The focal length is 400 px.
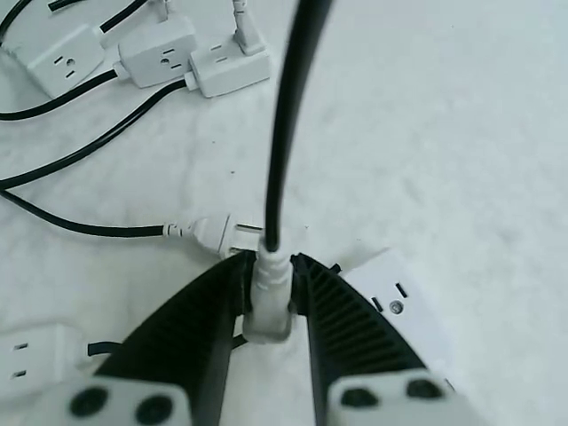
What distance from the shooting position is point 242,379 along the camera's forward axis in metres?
0.18

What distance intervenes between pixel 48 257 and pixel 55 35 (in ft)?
0.48

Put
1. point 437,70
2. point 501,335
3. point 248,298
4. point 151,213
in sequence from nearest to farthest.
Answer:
point 248,298 → point 501,335 → point 151,213 → point 437,70

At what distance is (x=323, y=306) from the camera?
0.364ft

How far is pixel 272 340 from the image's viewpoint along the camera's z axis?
0.13 meters

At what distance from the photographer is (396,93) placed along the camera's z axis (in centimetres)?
24.2

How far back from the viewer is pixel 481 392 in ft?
0.54

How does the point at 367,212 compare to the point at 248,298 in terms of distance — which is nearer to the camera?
the point at 248,298

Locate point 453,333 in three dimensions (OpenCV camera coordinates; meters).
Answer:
(0.071, 0.053, 0.177)

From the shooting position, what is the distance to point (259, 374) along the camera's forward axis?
178 millimetres

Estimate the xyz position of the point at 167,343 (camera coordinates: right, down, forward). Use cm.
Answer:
(-2.9, 3.0, 9.1)

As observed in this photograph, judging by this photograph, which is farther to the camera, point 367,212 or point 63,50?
point 63,50

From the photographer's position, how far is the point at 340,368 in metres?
0.09

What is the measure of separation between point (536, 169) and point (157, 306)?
205 mm

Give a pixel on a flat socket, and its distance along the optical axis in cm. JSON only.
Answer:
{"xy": [399, 306], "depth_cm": 16.8}

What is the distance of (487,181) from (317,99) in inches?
4.24

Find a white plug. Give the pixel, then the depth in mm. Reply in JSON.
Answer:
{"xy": [268, 297], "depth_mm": 126}

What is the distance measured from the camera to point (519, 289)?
0.599 ft

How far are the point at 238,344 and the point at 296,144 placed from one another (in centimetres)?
11.5
